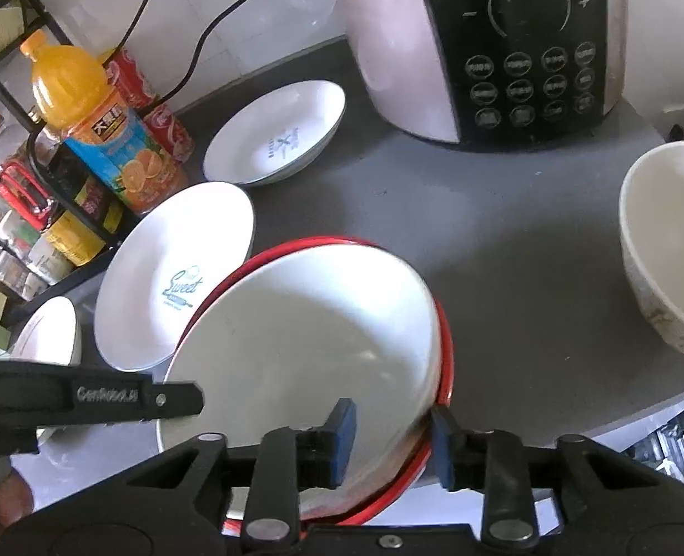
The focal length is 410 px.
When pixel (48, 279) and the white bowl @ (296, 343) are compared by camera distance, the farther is pixel (48, 279).
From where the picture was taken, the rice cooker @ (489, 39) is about 21.5 cm away.
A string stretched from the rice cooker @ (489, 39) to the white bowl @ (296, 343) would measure 21.5 cm.
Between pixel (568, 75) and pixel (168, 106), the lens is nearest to pixel (568, 75).
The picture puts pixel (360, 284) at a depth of 19.3 cm.
